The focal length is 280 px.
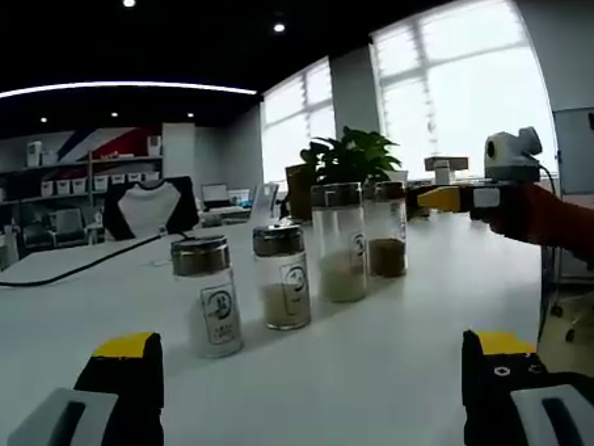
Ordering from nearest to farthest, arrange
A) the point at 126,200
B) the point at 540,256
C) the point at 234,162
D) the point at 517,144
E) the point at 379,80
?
the point at 517,144 < the point at 540,256 < the point at 126,200 < the point at 379,80 < the point at 234,162

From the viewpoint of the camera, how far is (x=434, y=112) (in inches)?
84.75

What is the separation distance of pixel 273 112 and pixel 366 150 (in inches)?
141.09

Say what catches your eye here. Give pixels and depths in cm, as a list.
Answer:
- white table (319, 400): 13.5 cm

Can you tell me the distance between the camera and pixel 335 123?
3124 mm

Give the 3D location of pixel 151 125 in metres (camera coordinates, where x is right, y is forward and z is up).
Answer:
(-2.814, 4.519, 1.832)

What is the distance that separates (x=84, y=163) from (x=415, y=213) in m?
5.05

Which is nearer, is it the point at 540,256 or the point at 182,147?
the point at 540,256

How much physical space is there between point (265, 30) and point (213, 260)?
11.559 feet

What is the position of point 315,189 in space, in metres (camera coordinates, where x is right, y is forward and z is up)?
(0.019, 0.280, 0.034)

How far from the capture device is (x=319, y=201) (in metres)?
0.28

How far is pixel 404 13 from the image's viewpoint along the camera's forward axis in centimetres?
208.8

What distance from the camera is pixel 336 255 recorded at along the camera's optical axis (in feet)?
0.91

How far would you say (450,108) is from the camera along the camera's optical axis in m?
2.02

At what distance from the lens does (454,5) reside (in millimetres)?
1674

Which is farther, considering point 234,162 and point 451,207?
point 234,162

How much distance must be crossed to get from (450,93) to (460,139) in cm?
44.0

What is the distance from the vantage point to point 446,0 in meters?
1.70
